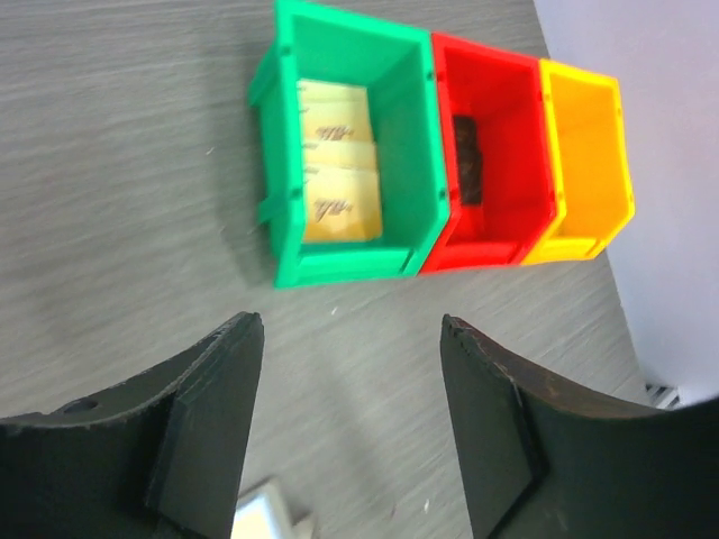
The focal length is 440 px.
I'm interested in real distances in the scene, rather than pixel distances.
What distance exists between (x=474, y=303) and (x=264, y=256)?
0.210 m

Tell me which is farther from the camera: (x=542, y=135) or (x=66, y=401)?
(x=542, y=135)

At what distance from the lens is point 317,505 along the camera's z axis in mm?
336

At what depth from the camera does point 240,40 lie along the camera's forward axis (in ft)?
1.101

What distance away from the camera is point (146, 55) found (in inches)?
11.90

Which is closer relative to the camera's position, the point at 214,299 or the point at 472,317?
the point at 214,299

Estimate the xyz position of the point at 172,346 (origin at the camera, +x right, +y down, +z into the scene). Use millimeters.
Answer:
(-127, 50, 296)

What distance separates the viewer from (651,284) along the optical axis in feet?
1.761

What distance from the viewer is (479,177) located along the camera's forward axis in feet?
1.442

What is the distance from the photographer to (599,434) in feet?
0.174

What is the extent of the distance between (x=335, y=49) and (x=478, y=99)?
170 millimetres

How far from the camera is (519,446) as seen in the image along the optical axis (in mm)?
79

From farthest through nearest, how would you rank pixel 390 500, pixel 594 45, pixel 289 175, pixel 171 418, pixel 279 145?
pixel 594 45 > pixel 390 500 > pixel 279 145 > pixel 289 175 > pixel 171 418

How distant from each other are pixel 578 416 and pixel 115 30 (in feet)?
1.166

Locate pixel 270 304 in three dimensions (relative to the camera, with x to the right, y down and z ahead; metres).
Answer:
(-0.068, 0.025, 0.330)

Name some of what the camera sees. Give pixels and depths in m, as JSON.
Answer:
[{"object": "yellow cards", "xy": [338, 173], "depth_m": 0.359}]

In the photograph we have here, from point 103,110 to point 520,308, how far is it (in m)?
0.402

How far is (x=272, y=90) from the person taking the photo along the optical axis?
0.302 metres
